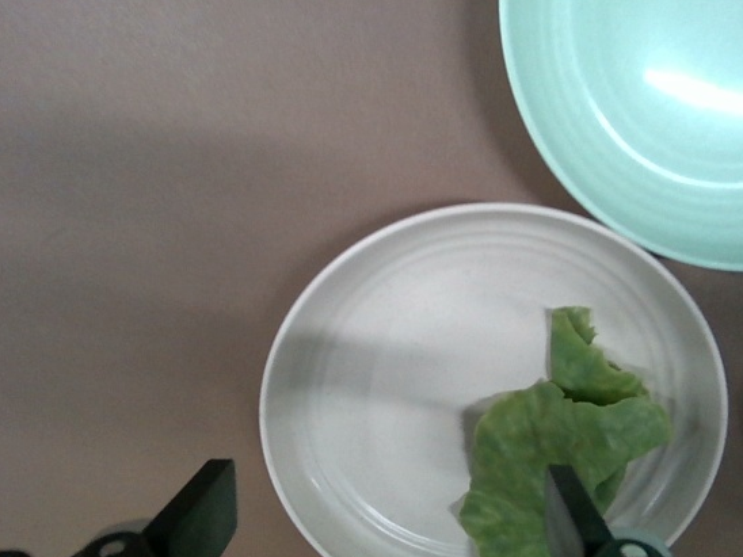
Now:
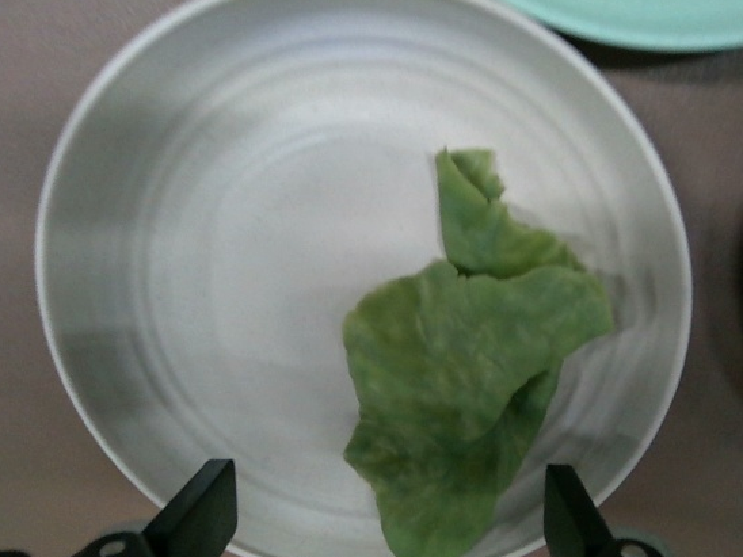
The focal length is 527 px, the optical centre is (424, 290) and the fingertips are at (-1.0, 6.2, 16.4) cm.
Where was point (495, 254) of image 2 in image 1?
[589, 381]
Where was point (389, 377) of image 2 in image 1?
[508, 464]
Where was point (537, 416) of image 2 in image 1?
[610, 496]
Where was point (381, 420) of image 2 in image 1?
[490, 492]
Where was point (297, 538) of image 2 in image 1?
out of view
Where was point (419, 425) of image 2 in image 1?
[524, 499]
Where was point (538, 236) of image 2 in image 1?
[625, 375]
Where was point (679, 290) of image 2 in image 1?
[718, 413]
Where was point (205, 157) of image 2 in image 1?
[382, 299]
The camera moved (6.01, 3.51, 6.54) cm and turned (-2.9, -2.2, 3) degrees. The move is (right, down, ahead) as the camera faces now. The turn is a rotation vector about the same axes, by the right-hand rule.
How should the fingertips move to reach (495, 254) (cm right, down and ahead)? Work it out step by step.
Match in image 1: (589, 381)
Lens distortion: small
Without the rotation = (589, 381) rotated by (2.9, 2.2, -3) degrees = (614, 345)
Shift in x = 614 - 495 = 119 px
Pixels from centre = 614 - 424 = 190 px
Depth = (focal length * move right - pixels from centre * move ahead) / shift = (527 * 6.01 - 190 * 6.54) / 119 = (3167.27 - 1242.6) / 119 = 1924.67 / 119 = 16.2 cm
Right of the camera = (x - centre x) * depth / focal length = (495 - 424) * 16.2 / 527 = 2.2 cm
Down from the camera = (y - centre y) * depth / focal length = (254 - 290) * 16.2 / 527 = -1.1 cm
Offset = (right, down, depth) - fingertips = (2.2, -1.1, 16.2) - (-1.0, 6.2, 16.4) = (3.2, -7.3, -0.2) cm
Would the fingertips close on that exact spot? no
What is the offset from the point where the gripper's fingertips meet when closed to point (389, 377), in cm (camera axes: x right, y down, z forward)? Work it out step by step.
Match in image 1: (508, 464)
Lens distortion: small
Without the rotation = (508, 464) rotated by (2.9, 2.2, -3) degrees = (536, 431)
Shift in x = 536 - 389 = 147 px
Pixels from centre = 536 - 424 = 112 px
Depth = (focal length * move right - pixels from centre * move ahead) / shift = (527 * 6.01 - 112 * 6.54) / 147 = (3167.27 - 732.48) / 147 = 2434.79 / 147 = 16.6 cm
Right of the camera = (x - centre x) * depth / focal length = (389 - 424) * 16.6 / 527 = -1.1 cm
Down from the camera = (y - centre y) * depth / focal length = (377 - 290) * 16.6 / 527 = 2.7 cm
Offset = (right, down, depth) - fingertips = (-1.1, 2.7, 16.6) - (-1.0, 6.2, 16.4) = (-0.1, -3.5, 0.2) cm
Would the fingertips close on that exact spot? no
